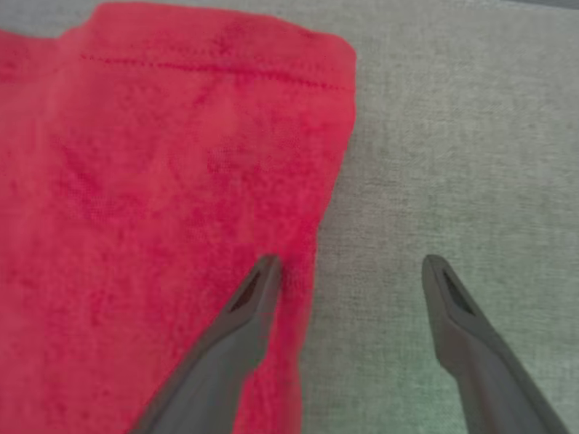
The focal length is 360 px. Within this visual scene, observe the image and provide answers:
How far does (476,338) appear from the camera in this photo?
7.2cm

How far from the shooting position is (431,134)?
12.2 cm

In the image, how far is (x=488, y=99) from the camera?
4.84 inches

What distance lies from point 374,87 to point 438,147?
0.032m

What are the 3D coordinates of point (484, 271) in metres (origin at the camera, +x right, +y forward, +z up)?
(0.067, 0.116, -0.019)

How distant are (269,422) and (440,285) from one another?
2.47 inches

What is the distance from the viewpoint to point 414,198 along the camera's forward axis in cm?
12.0

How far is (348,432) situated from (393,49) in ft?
0.435

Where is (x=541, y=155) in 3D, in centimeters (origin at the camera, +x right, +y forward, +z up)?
(9.3, 11.9, 2.2)

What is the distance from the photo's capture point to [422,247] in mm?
117

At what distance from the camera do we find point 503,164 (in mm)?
120

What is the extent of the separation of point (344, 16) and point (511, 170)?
0.280ft

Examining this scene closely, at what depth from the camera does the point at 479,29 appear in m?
0.128

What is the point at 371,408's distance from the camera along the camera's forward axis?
11.3cm

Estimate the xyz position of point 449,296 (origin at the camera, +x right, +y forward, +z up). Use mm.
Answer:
(40, 86, -20)

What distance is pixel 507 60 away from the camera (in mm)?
125

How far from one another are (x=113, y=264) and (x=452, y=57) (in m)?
0.134

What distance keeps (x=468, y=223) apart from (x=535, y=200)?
0.028 m
